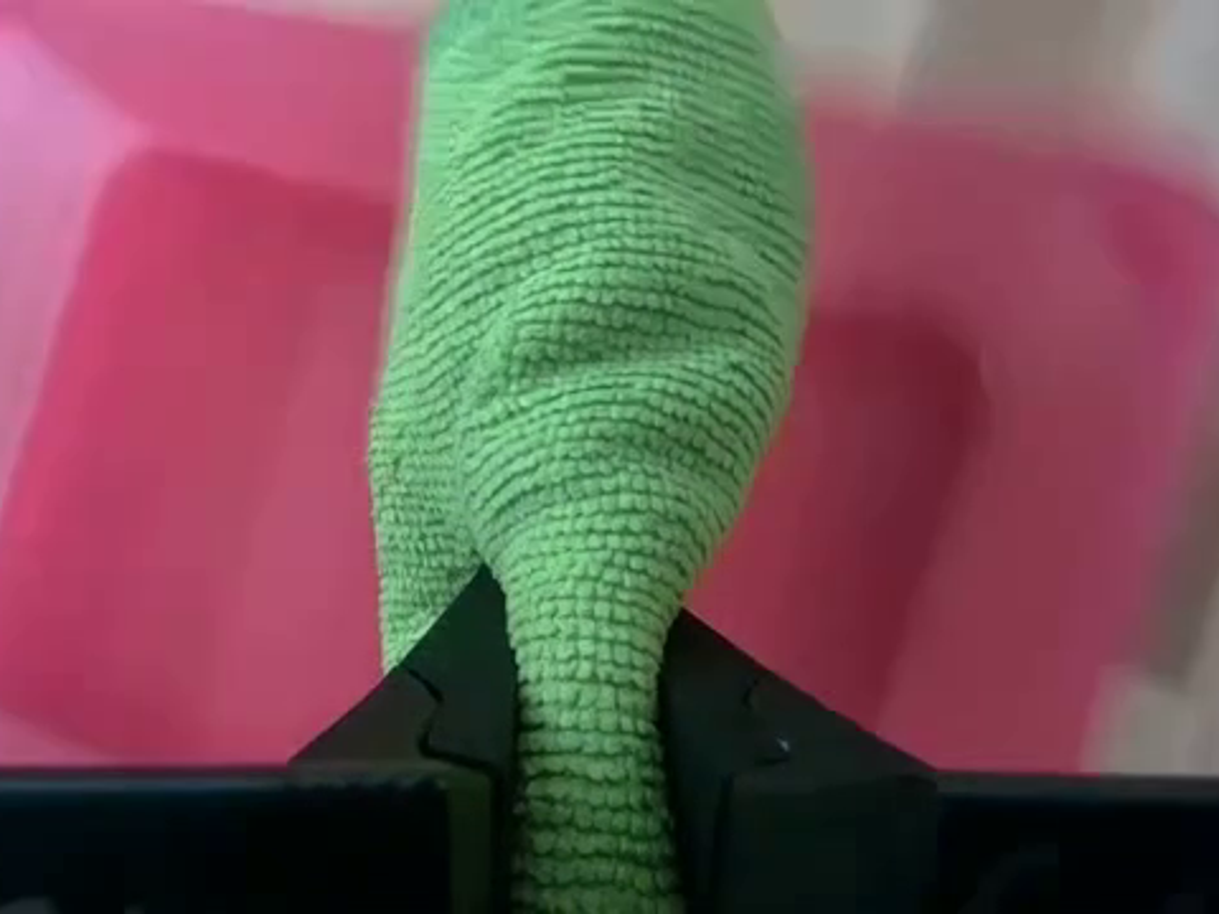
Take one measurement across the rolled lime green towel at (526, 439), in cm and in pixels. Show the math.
Real size ~ 5.0 cm
Opposite edges: (372, 417), (753, 473)
Size in pixels = sqrt((753 - 372)**2 + (473 - 417)**2) = 385 px
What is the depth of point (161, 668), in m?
0.21
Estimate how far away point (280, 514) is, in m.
0.20
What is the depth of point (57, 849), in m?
0.03
